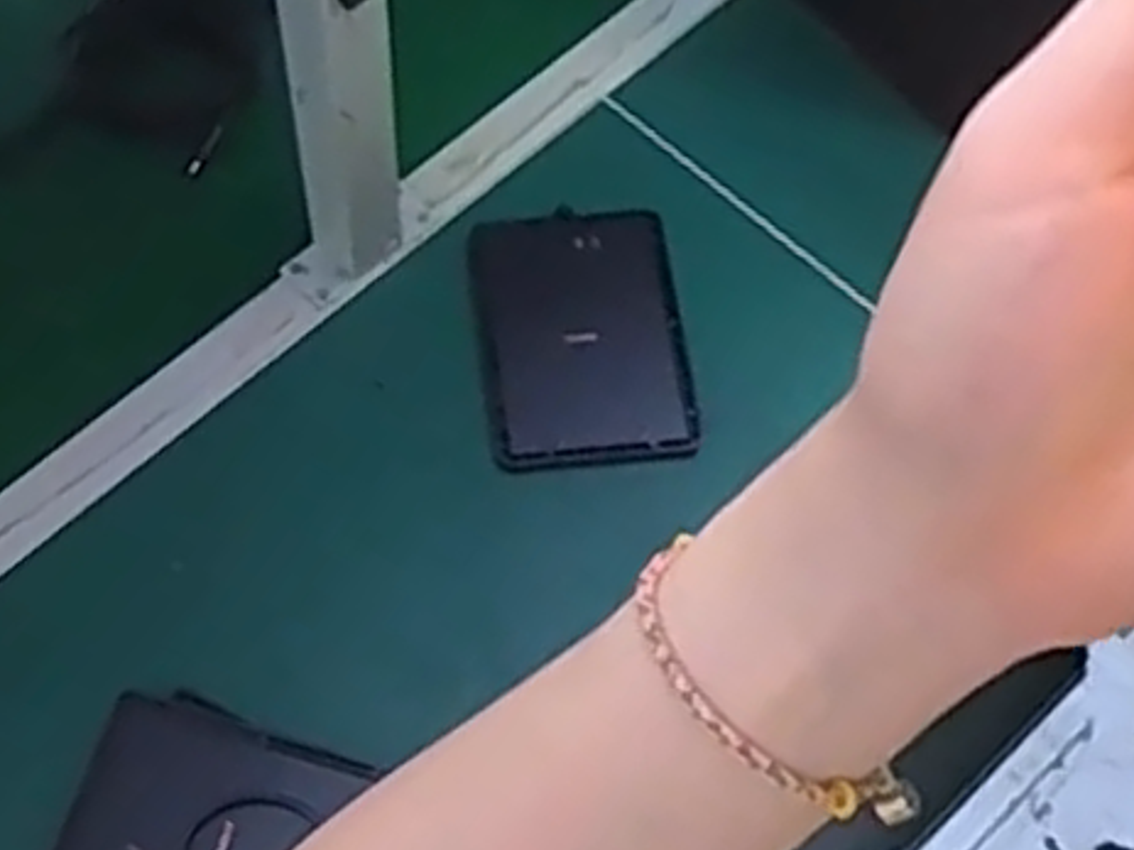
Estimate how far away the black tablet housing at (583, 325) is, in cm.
91.1
